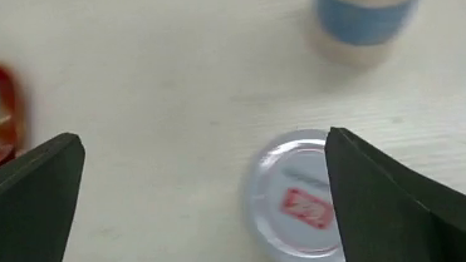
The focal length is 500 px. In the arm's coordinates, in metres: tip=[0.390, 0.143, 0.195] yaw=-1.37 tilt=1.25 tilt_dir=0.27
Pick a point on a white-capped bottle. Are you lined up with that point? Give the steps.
White-capped bottle: pixel (300, 198)
Going straight down, the gripper lands at: (243, 184)
Gap right in the picture ≈ 0.025 m
Gap up in the picture ≈ -0.007 m
Picture right, in the arm's axes = (cos(yaw), sin(yaw)) = (cos(-1.37), sin(-1.37)) = (0.199, -0.980)
Picture up, in the arm's axes = (-sin(yaw), cos(yaw)) = (0.980, 0.199)
Move = gap right × picture right + gap up × picture up = 0.025 × (0.199, -0.980) + (-0.007) × (0.980, 0.199) = (-0.002, -0.026) m
New position = tip + move = (0.390, 0.143) + (-0.002, -0.026) = (0.388, 0.117) m
Distance to move = √((-0.002)² + (-0.026)²) = 0.026 m
Lined up (within 0.02 m)? 0.026 ≥ 0.02, so no
